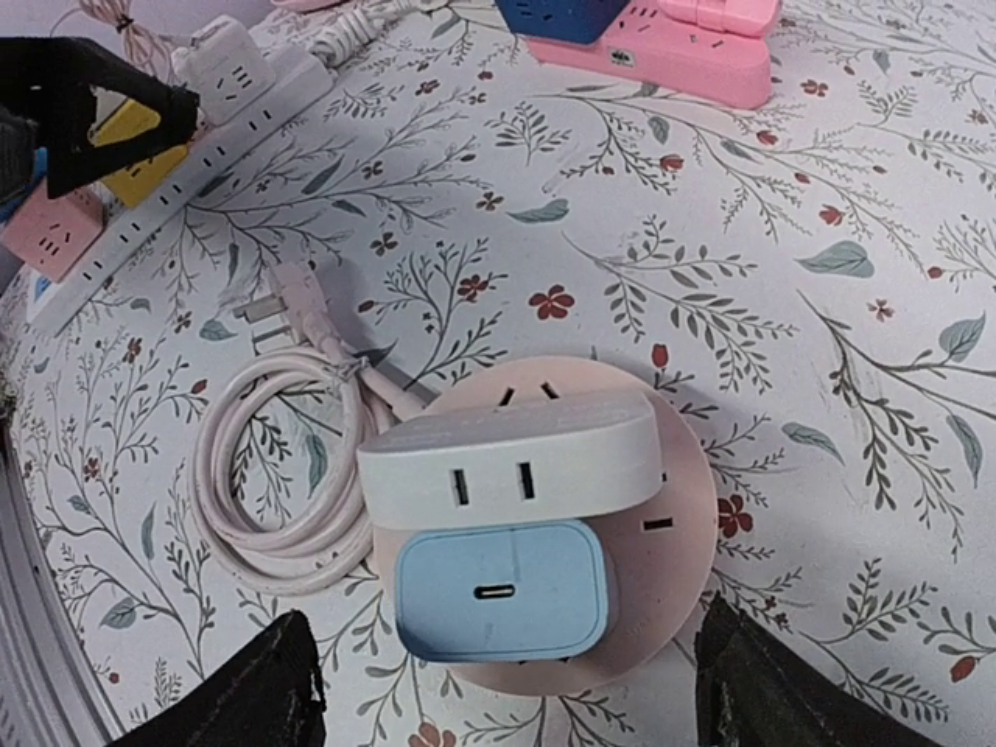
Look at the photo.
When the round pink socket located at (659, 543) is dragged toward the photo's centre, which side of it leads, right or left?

left

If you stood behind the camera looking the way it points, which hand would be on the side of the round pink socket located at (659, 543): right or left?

right

